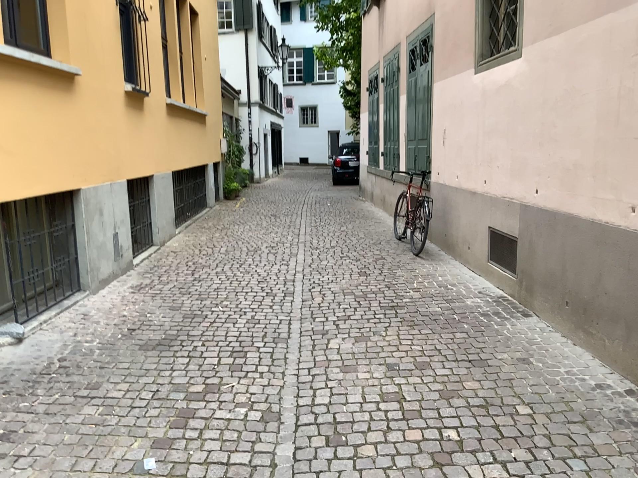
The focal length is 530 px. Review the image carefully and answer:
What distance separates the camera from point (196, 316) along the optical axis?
4.59m

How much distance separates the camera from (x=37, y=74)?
4191mm

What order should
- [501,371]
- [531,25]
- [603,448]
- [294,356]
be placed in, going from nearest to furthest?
1. [603,448]
2. [501,371]
3. [294,356]
4. [531,25]

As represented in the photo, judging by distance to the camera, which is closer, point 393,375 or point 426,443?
point 426,443

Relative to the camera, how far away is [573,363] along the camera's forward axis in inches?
134

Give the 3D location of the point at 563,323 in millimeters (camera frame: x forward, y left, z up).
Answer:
(3863, -1816, -615)

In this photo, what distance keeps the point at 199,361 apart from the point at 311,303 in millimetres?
1494

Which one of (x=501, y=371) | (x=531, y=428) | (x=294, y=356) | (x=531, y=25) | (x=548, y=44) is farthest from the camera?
(x=531, y=25)

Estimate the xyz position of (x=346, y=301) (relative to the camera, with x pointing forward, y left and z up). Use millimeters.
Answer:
(4957, -306, -580)

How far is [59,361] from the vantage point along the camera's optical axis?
11.9 feet

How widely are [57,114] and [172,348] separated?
7.40 feet

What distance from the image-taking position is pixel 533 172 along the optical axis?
4301 millimetres

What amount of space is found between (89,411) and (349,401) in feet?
4.79

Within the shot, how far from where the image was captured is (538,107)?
4.18m

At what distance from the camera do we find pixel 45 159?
4352 millimetres

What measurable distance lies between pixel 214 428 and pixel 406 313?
86.4 inches

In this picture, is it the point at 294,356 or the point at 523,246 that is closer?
the point at 294,356

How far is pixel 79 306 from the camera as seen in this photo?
4.97 m

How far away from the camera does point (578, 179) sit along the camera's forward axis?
3643 millimetres

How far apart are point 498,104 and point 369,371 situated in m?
2.91

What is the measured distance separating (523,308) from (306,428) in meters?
2.49

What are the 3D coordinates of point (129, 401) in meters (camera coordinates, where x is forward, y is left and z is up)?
(3.08, 1.07, -0.94)
